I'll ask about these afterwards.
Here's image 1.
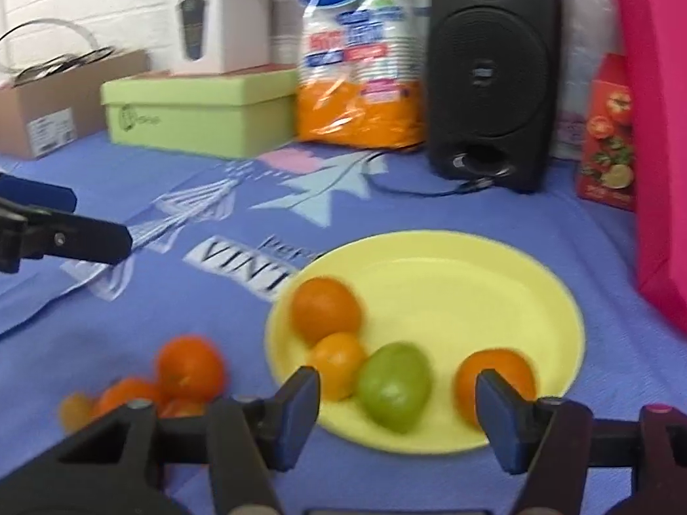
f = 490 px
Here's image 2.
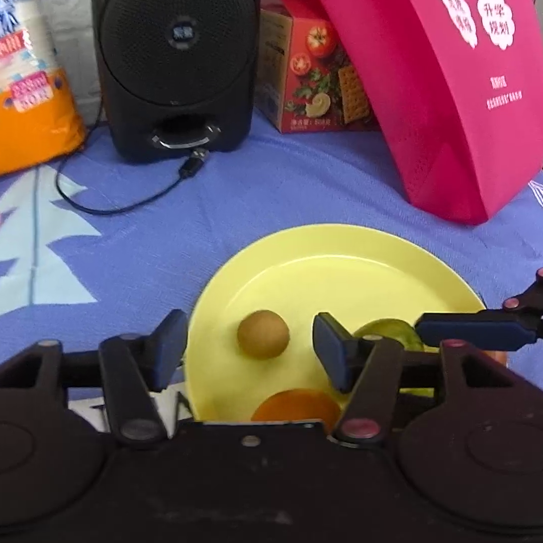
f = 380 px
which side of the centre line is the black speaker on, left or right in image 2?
Left.

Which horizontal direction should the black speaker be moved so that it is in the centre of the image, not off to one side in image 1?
Left.

